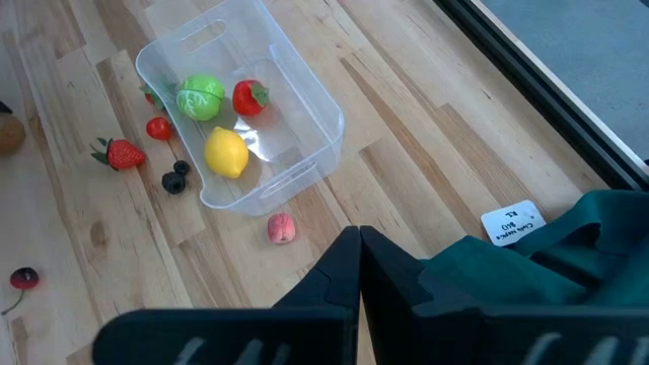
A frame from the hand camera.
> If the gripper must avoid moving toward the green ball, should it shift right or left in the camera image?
right
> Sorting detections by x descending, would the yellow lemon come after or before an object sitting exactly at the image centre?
after
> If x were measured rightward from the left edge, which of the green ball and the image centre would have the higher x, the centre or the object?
the centre
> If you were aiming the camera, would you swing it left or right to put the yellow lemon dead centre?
left
